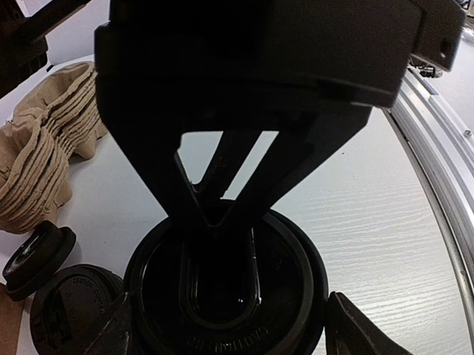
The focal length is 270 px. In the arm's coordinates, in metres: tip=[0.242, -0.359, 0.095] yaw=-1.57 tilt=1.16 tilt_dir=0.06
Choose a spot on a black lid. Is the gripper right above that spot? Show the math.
Black lid: pixel (33, 264)
Spot straight below the gripper: (232, 311)
Gap right in the picture ≈ -0.160 m
Gap up in the picture ≈ 0.028 m
Picture right, in the arm's axes = (cos(yaw), sin(yaw)) = (cos(-1.57), sin(-1.57)) = (0.001, -1.000)
Picture up, in the arm's axes = (-sin(yaw), cos(yaw)) = (1.000, 0.001)
Move = gap right × picture right + gap up × picture up = -0.160 × (0.001, -1.000) + 0.028 × (1.000, 0.001) = (0.028, 0.160) m
New position = tip + move = (0.242, -0.359) + (0.028, 0.160) = (0.270, -0.199) m
Length of the move = √(0.028² + 0.160²) = 0.162 m
Lined up (within 0.02 m)? 0.162 ≥ 0.02, so no
